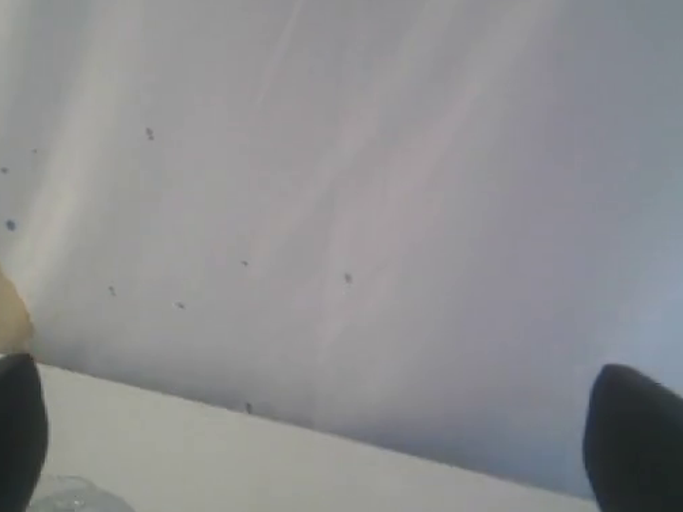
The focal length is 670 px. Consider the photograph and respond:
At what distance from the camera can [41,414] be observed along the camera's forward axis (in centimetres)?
11.9

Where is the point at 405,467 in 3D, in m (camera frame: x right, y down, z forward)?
(0.059, 0.197, 0.631)

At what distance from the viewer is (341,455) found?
63.7cm

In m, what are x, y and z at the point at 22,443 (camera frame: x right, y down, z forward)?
(-0.053, 0.031, 0.111)

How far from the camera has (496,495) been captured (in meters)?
0.614

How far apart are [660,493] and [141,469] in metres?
0.572

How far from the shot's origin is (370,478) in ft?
2.023

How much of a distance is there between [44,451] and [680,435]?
0.104 metres

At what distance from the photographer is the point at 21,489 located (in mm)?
111

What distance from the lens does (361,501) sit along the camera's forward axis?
1.953 feet

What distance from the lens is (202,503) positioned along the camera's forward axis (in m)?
0.579

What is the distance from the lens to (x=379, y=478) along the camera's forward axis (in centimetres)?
61.8

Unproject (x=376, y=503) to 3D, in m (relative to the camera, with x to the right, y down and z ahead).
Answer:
(0.031, 0.217, 0.595)

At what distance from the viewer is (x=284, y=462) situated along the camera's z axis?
0.625 meters
